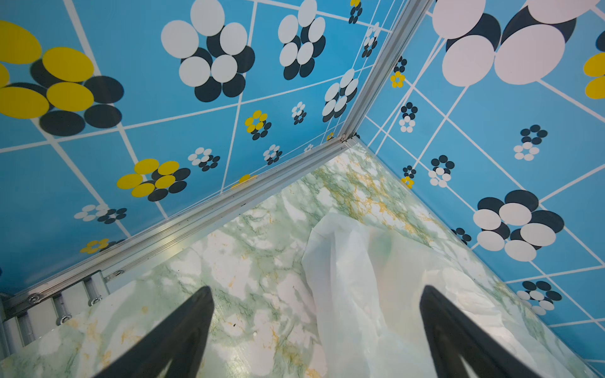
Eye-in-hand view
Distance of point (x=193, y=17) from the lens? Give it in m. 0.209 m
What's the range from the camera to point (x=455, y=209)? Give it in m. 0.575 m
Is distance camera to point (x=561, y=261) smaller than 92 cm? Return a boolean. true
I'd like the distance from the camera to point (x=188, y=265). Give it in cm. 33.1 cm
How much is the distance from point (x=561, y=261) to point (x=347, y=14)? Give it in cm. 66.0 cm
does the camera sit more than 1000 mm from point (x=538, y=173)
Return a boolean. false
